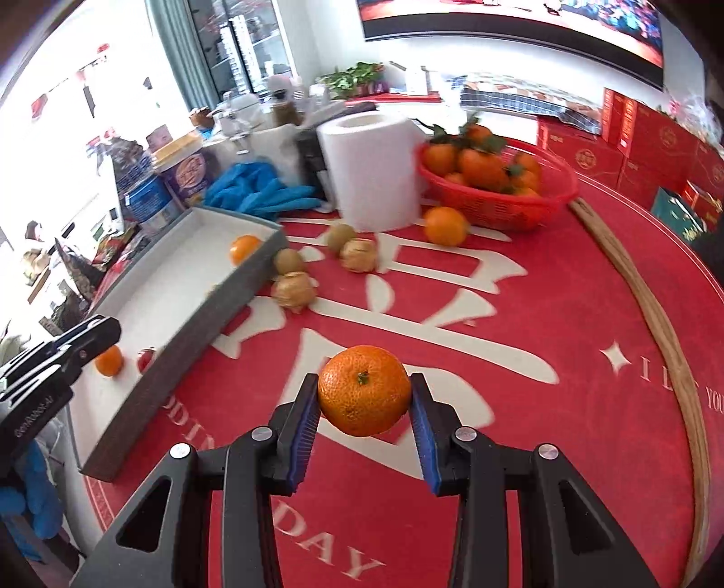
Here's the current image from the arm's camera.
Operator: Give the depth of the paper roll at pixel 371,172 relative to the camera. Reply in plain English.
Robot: Its depth is about 20.6 cm.
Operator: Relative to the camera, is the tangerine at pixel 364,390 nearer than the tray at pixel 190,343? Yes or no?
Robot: Yes
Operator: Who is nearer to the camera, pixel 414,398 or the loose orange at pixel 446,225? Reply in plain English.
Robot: The closer one is pixel 414,398.
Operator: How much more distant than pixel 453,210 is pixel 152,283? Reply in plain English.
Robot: Pixel 152,283 is farther by 7.5 cm.
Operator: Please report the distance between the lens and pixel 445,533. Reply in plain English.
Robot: 10.1 cm from the camera.
